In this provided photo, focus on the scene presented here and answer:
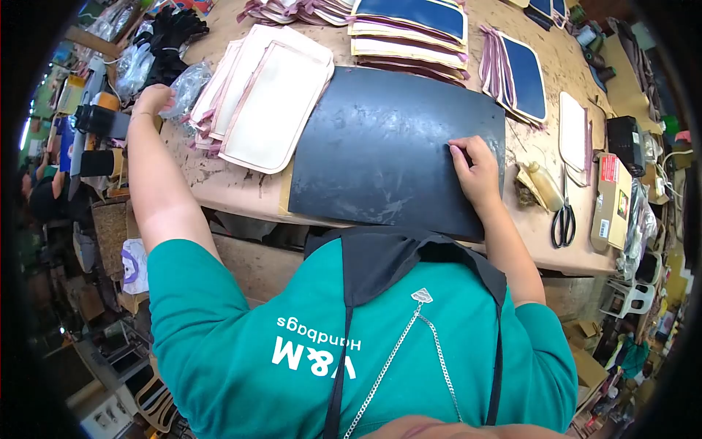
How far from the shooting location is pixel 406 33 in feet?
1.023

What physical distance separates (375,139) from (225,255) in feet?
1.901

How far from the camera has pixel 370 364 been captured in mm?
168

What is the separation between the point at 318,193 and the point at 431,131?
232 millimetres

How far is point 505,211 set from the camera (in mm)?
327

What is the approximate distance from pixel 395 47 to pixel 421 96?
115mm

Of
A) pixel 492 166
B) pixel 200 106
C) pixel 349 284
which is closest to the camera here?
pixel 349 284

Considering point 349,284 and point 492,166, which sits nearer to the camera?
point 349,284

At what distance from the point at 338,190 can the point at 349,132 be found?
0.106 m

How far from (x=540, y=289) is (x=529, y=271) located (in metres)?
0.043

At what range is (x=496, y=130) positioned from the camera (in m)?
0.366

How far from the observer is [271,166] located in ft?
1.238

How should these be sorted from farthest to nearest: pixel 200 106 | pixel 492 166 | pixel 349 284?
pixel 200 106 → pixel 492 166 → pixel 349 284

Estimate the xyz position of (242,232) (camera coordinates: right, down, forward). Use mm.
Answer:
(-661, 91, 1176)

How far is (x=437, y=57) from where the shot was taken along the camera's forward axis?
1.082 feet

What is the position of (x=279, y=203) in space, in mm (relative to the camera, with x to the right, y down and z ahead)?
(-147, -26, 412)

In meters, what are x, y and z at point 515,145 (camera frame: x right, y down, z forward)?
(0.346, -0.156, 0.386)

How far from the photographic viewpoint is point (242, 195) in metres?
0.419

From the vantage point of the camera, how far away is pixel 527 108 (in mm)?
348

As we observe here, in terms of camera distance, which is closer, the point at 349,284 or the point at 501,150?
the point at 349,284

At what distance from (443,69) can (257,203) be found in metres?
0.471

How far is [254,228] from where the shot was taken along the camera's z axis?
45.41 inches
